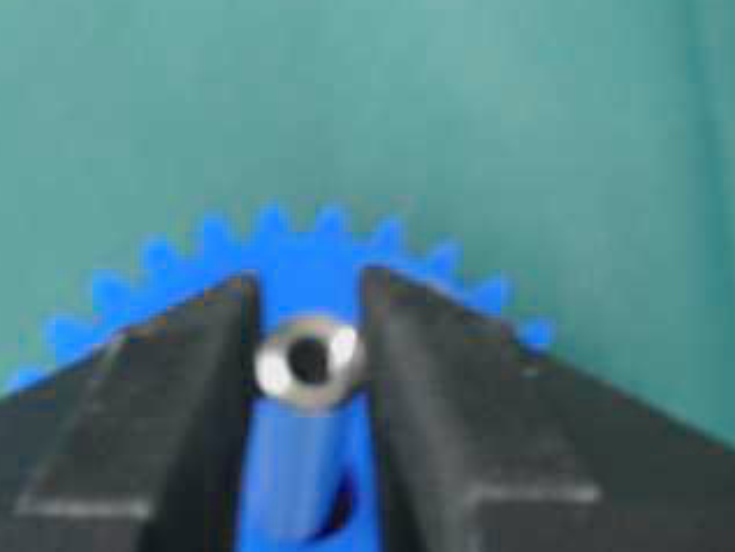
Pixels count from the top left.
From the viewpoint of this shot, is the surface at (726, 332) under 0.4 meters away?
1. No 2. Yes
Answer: 2.
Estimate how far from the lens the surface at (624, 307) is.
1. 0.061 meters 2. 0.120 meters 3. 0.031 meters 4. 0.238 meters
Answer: 4.
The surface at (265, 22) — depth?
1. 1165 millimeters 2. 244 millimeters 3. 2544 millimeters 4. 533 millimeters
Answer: 2.
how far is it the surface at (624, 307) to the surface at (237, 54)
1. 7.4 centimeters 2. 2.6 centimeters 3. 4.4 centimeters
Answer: 1.
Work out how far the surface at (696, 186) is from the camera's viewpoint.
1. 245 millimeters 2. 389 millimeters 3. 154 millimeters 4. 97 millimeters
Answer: 1.
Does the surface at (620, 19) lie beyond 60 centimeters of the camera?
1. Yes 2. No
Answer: 2.
